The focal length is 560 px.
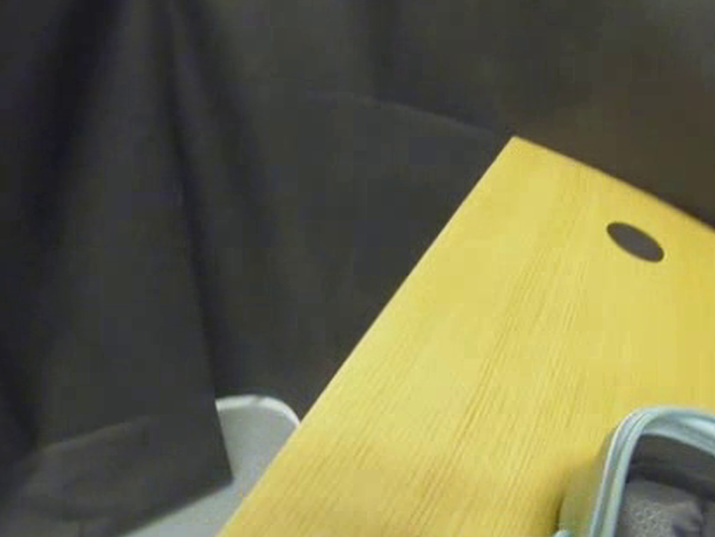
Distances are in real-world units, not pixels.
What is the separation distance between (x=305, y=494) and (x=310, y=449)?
0.022 metres

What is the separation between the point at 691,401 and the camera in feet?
0.890

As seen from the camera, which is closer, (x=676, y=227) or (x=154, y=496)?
(x=676, y=227)

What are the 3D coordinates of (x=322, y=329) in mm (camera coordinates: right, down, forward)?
(-43, 88, 694)

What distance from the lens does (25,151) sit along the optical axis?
0.426 meters

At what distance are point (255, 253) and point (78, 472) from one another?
376 millimetres

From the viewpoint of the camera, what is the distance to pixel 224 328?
668 mm

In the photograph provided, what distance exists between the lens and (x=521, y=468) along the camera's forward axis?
208 mm

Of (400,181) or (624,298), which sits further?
(400,181)

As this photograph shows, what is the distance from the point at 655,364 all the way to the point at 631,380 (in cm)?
3.3

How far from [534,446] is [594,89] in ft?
1.230

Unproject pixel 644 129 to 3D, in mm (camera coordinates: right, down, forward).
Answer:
(255, -159, 440)

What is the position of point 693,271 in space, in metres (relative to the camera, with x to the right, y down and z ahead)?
(0.269, -0.017, 0.391)

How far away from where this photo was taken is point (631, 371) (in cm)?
27.9

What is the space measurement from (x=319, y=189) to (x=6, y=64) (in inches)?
13.69

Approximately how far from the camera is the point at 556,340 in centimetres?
28.5

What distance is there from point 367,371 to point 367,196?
14.91 inches

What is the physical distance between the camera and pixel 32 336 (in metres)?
0.501

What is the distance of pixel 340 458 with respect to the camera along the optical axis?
7.82 inches

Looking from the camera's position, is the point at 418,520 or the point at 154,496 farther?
the point at 154,496

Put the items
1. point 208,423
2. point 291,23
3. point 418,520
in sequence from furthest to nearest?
point 208,423 > point 291,23 > point 418,520

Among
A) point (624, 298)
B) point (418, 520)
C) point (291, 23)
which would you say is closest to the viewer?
point (418, 520)

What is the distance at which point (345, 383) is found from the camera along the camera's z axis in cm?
23.1
